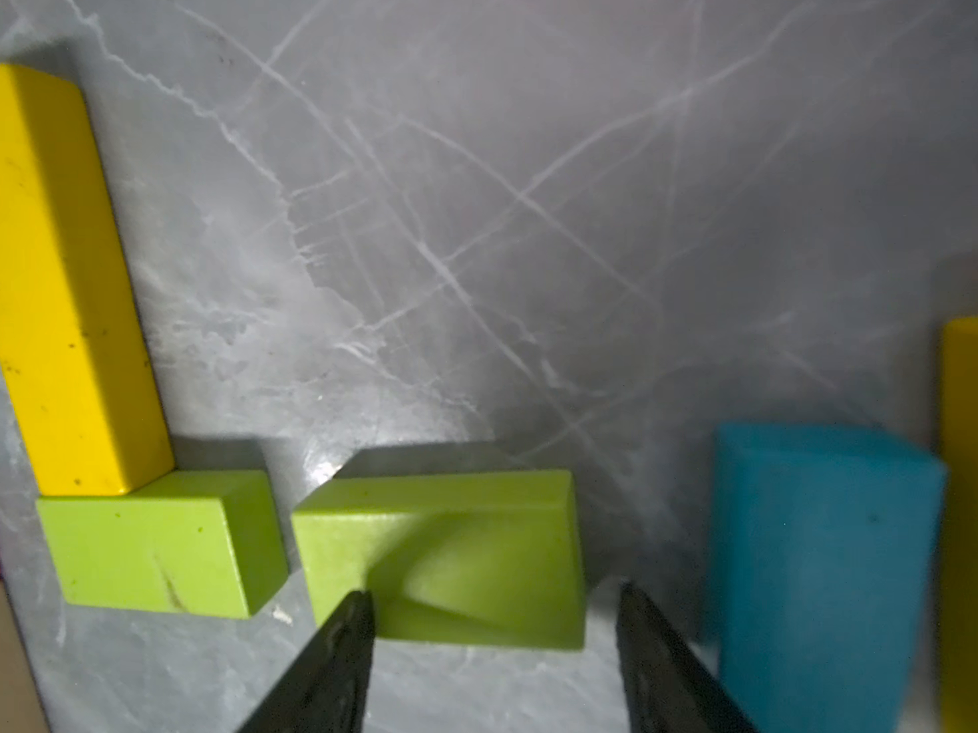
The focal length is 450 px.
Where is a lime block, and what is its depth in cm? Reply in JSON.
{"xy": [154, 546], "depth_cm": 11.0}
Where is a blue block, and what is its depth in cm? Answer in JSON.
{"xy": [817, 559], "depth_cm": 7.4}
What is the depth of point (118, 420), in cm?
10.9
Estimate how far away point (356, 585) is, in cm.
9.3
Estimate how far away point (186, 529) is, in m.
0.11
